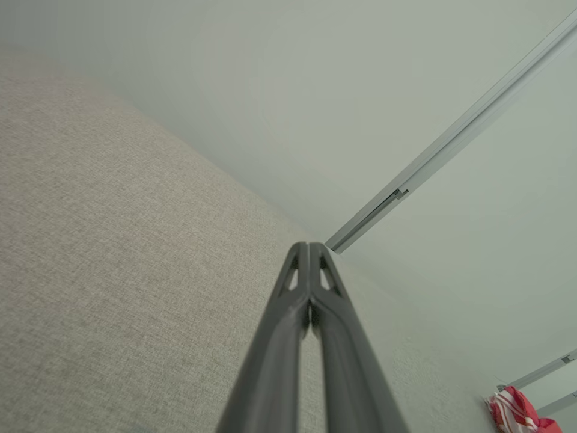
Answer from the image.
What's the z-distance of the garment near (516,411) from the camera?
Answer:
Along the camera's viewing axis, the garment near (516,411) is 390 mm out.
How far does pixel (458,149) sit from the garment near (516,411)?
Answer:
distance from the garment near (516,411) to pixel (458,149) is roughly 559 mm
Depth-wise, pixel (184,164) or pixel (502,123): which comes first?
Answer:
Between pixel (184,164) and pixel (502,123), the one closer to the camera is pixel (184,164).
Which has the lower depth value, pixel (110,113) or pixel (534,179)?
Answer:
Of pixel (110,113) and pixel (534,179), the camera is closer to pixel (110,113).
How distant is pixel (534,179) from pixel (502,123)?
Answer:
In the real scene, pixel (502,123) and pixel (534,179) are separated by 192 mm, point to point.
